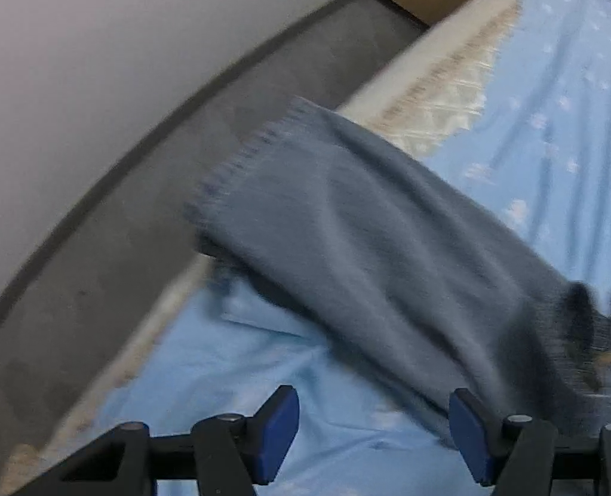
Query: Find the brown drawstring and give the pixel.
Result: no brown drawstring in view
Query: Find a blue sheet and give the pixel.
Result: <602, 135>
